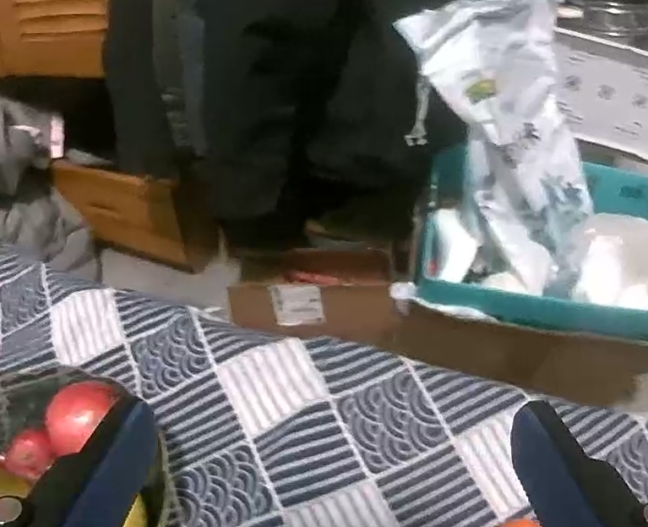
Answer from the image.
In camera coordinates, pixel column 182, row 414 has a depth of 41cm.
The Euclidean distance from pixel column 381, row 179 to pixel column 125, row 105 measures 38cm.
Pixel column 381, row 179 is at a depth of 69cm.
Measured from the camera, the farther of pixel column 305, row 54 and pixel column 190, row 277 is pixel column 190, row 277.
